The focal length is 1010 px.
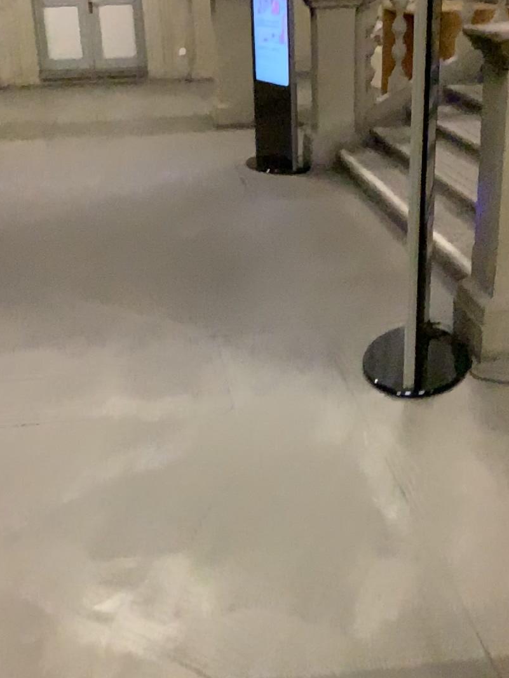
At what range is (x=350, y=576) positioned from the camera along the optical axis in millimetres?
2757

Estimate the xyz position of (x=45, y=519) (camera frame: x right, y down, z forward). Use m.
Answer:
(-0.65, 0.56, 3.13)

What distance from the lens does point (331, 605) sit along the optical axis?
264 centimetres

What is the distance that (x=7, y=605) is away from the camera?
2.70m

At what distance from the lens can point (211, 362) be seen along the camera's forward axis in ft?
14.1

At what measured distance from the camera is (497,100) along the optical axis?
397cm

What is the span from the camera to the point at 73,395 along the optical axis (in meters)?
4.01

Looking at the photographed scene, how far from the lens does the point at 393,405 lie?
12.5ft

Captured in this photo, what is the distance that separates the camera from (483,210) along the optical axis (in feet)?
13.4

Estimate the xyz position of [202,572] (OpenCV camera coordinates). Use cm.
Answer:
(-15, 66, 282)

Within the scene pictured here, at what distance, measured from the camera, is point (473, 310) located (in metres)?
4.35

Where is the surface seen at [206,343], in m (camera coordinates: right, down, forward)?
(-0.21, 0.02, 4.51)
